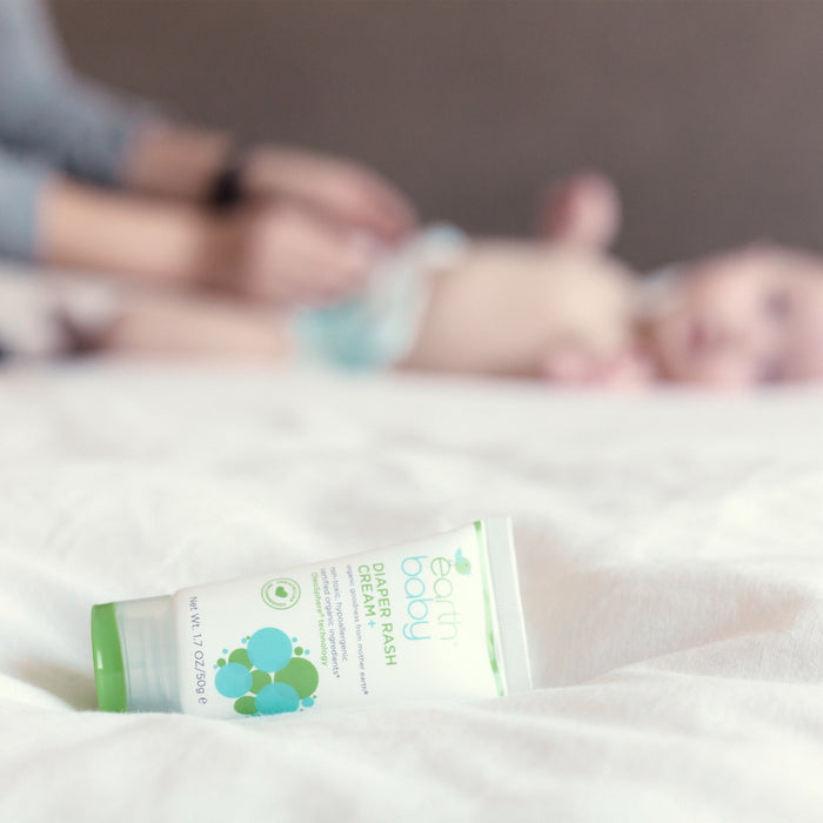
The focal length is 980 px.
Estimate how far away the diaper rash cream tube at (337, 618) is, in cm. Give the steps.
Edge pixels: (93, 662), (522, 604)
Physical size ~ 17.2 cm
Size in the image = sqrt((522 - 93)**2 + (662 - 604)**2) = 433 px
Distance = focal length * physical size / size in the image = 980 * 17.2 / 433 = 38.9 cm
